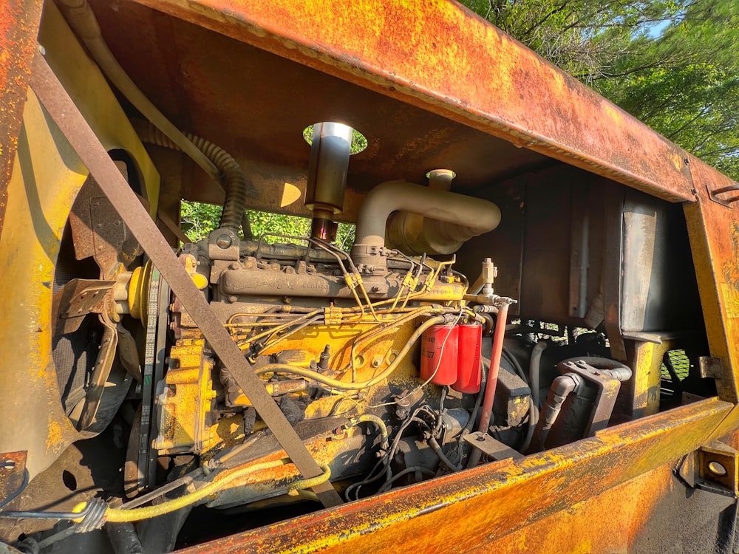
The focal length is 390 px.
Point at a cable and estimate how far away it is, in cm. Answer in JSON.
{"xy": [354, 385], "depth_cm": 91.6}
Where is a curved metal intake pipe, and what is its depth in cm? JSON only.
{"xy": [423, 203], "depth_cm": 128.3}
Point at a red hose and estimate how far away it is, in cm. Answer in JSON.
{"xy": [494, 368], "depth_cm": 108.8}
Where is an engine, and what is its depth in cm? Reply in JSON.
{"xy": [357, 351], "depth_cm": 105.3}
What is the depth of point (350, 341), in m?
1.04
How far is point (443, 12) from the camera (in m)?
0.71
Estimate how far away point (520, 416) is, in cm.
118.3
